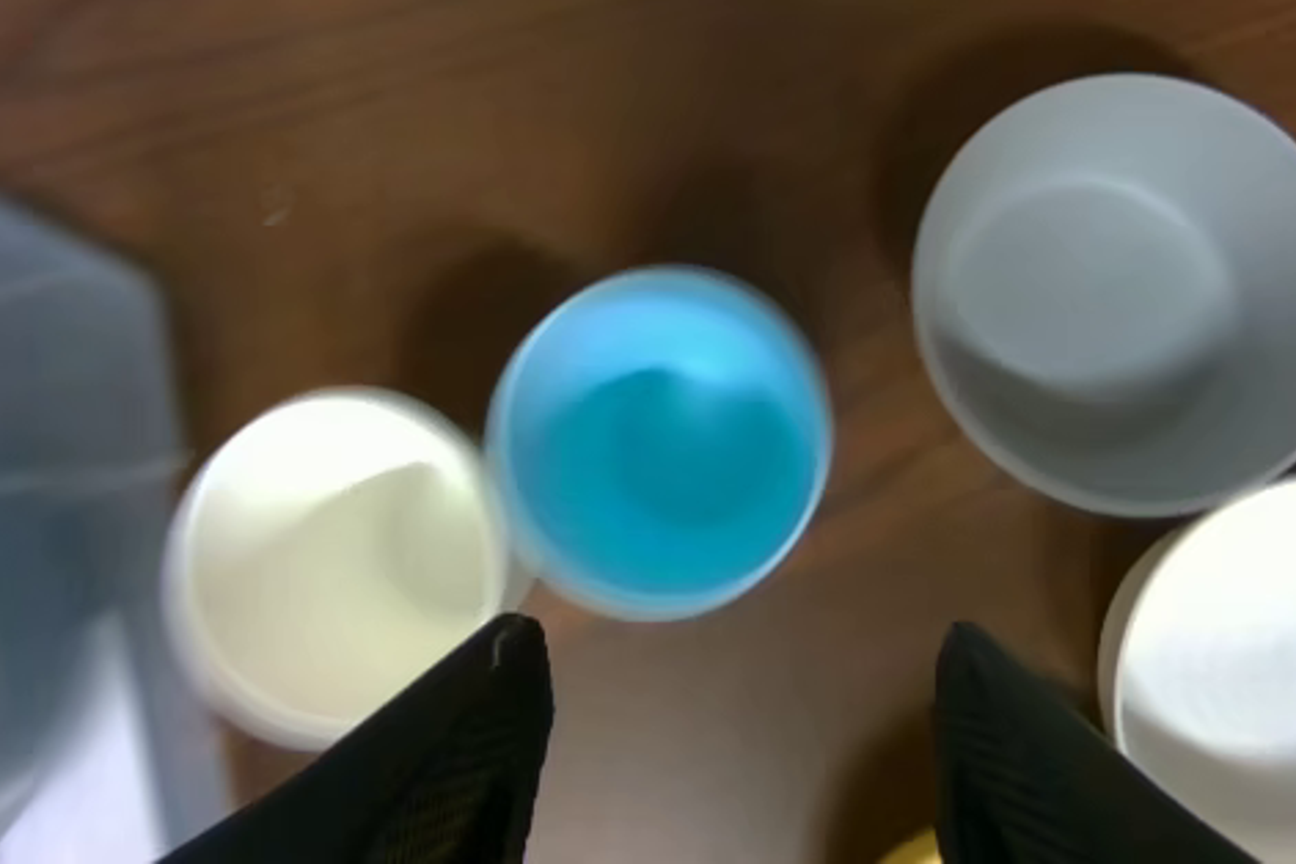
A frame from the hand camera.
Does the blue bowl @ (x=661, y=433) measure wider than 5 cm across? Yes.
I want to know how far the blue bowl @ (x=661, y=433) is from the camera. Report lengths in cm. 28.1
